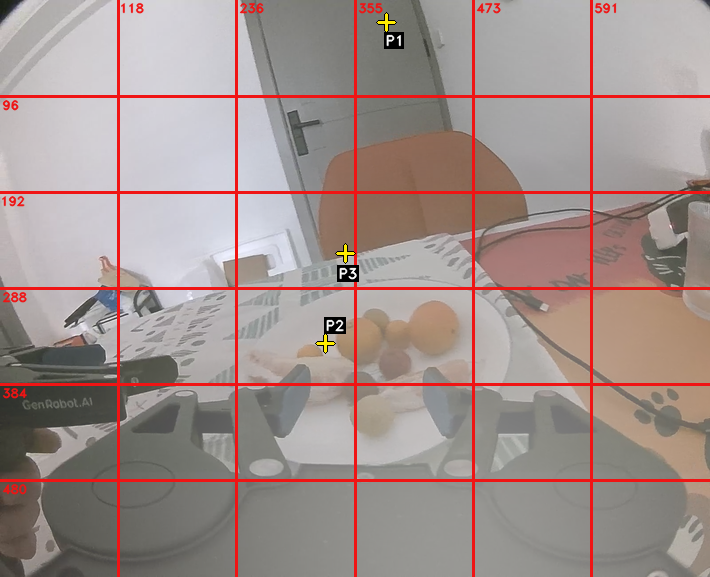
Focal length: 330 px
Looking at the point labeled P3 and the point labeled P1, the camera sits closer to the point labeled P3.
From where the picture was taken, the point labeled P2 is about 11 inches away.
